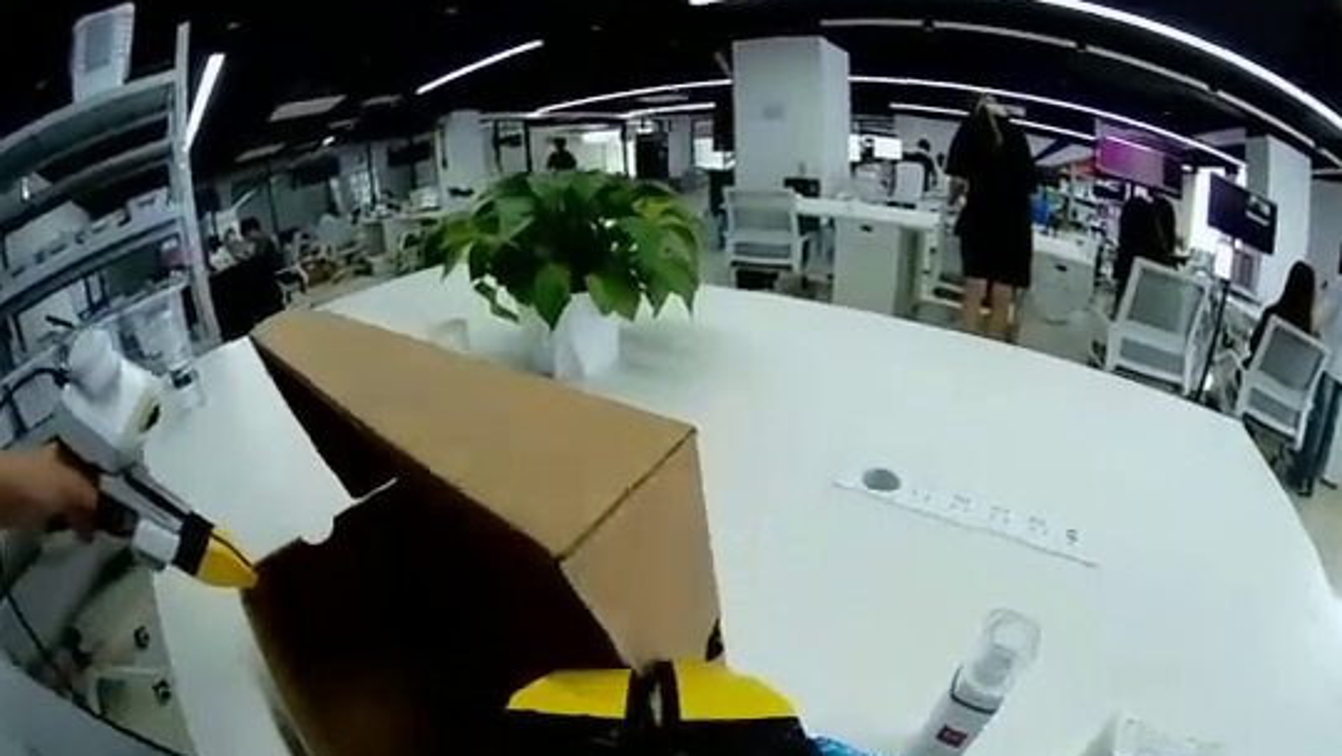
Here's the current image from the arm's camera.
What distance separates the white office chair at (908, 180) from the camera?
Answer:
Approx. 458.2 centimeters.
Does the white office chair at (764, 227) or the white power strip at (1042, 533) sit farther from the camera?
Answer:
The white office chair.
